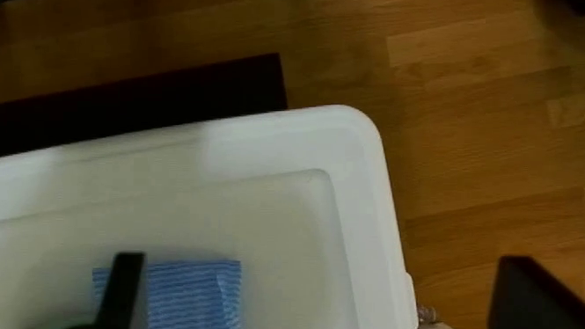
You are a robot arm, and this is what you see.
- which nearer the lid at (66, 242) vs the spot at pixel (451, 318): lid at (66, 242)
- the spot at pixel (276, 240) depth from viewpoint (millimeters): 619
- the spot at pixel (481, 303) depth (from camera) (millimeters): 1301
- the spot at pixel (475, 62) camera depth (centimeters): 128
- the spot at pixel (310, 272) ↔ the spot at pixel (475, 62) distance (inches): 31
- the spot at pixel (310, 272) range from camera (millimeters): 626
